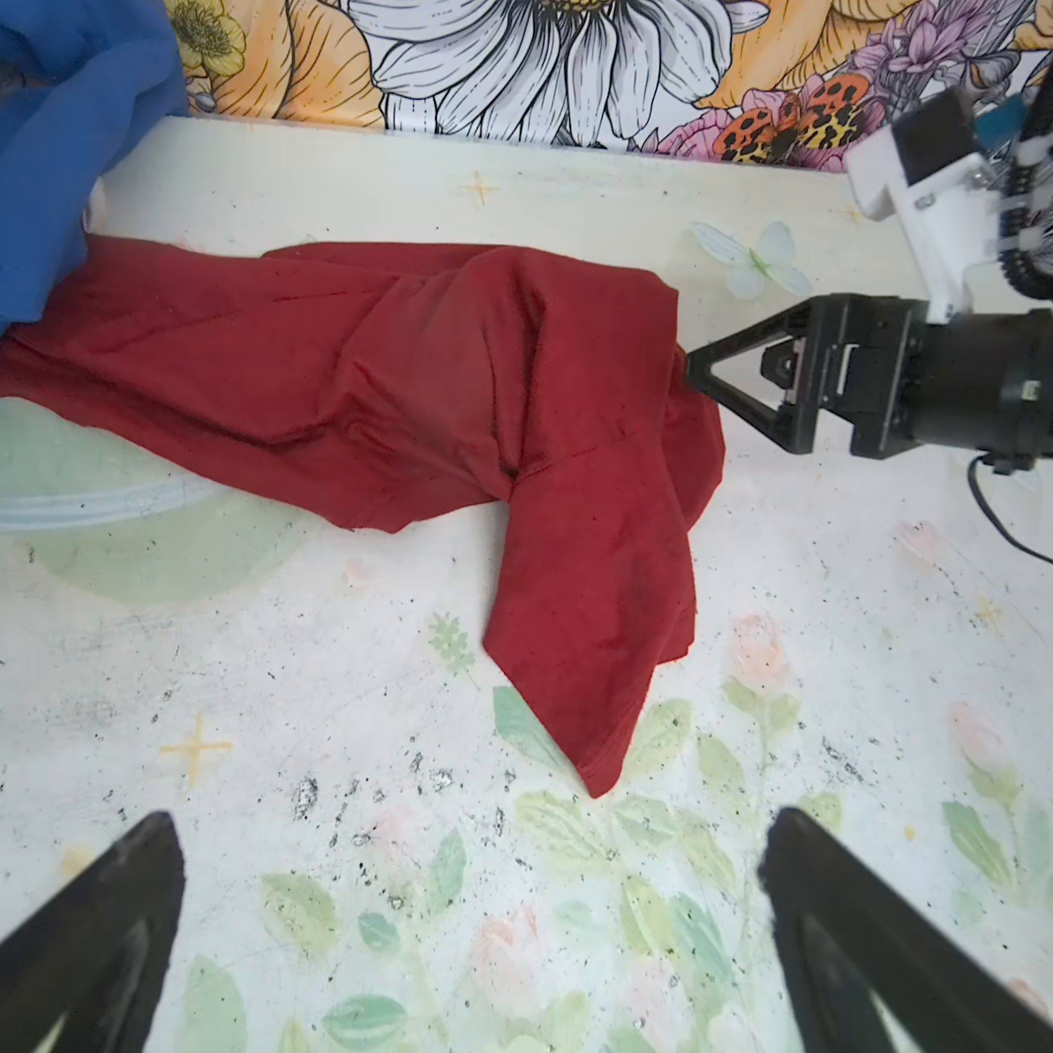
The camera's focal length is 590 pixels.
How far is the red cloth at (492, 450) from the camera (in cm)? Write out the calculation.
True size: about 38.6 cm
Endpoints: (176, 248), (692, 579)
Size in pixels = sqrt((692 - 176)^2 + (579 - 248)^2) = 613 px
Depth = focal length * true size / size in pixels = 590 * 38.6 / 613 = 37.2 cm
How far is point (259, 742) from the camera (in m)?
0.31
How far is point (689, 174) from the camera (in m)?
0.55
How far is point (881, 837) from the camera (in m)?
0.36
